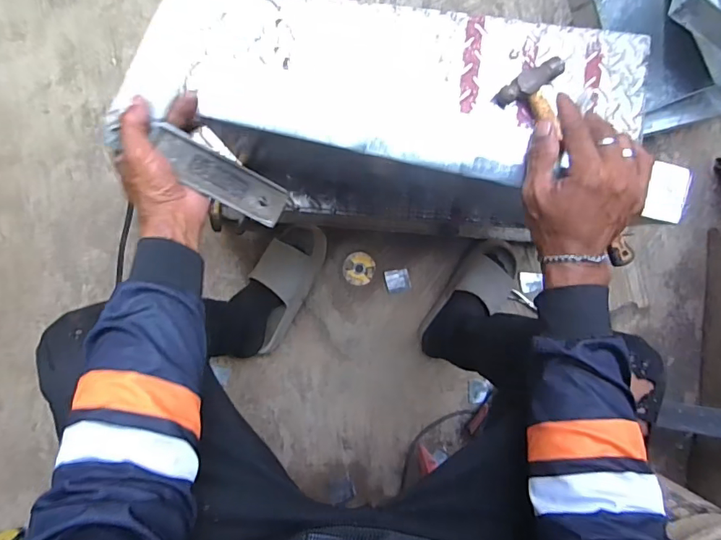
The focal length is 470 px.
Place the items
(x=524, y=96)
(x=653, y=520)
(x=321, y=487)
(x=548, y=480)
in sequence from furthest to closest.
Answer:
(x=321, y=487)
(x=524, y=96)
(x=548, y=480)
(x=653, y=520)

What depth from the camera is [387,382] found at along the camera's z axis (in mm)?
988

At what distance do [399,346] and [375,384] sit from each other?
0.318 ft

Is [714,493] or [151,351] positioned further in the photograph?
[714,493]

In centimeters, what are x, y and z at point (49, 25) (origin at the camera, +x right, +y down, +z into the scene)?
(-60.2, -47.4, 90.5)

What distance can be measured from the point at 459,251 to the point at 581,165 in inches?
24.11

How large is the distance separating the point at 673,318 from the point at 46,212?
1338 mm

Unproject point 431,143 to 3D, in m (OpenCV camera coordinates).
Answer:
(0.103, -0.183, 0.673)

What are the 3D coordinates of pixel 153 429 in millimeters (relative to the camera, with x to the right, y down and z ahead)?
(-162, 125, 364)

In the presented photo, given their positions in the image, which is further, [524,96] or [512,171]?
[524,96]

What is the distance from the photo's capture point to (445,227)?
991mm

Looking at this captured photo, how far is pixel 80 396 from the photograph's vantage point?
37.6 centimetres

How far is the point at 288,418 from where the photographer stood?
0.969 metres

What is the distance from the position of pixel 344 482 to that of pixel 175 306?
70.9cm

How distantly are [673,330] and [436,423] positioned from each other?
1.889 ft

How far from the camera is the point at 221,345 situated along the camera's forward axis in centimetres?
78.7

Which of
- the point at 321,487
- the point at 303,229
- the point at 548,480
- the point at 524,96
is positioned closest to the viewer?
the point at 548,480

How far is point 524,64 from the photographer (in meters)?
0.681

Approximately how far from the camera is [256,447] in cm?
51.1

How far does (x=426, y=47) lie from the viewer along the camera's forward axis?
0.666m

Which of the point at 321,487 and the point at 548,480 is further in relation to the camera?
the point at 321,487

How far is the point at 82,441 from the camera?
1.134ft

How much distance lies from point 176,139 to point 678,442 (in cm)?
124.3
